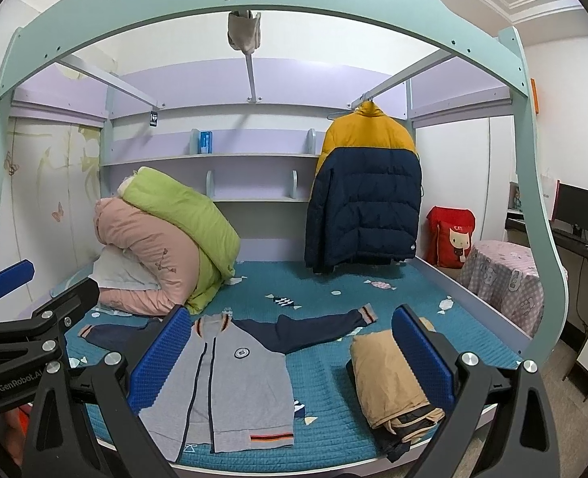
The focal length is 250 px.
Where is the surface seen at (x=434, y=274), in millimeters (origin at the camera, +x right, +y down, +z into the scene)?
(776, 196, 1209)

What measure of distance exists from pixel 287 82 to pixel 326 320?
49.37 inches

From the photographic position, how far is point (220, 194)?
4.430 feet

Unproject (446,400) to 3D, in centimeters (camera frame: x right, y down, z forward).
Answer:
(5.4, 5.7, 6.2)

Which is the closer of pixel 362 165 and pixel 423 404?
pixel 423 404

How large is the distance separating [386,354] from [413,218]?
31.99 inches

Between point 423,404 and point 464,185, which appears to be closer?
point 423,404

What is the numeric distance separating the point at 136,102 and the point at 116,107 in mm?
157

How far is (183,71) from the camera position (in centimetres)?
110.7

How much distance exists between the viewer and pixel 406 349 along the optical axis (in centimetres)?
10.0

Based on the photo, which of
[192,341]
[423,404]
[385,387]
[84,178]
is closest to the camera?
[423,404]

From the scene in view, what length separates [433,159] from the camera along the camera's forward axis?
1.522 meters

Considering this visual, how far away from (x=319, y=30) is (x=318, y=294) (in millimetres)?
1565

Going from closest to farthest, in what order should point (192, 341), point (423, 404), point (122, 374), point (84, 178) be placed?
point (122, 374) → point (423, 404) → point (192, 341) → point (84, 178)

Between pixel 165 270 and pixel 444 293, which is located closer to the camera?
pixel 165 270

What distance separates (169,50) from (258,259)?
1.483 m

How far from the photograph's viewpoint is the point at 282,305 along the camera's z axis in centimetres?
103.6

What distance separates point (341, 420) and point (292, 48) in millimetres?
1727

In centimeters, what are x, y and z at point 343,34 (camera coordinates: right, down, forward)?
(32.2, -129.6, 116.0)

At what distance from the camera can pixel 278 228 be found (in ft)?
4.915

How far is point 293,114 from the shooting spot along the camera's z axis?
1.331m

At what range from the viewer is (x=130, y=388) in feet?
0.197

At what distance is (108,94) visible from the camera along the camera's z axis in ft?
3.376
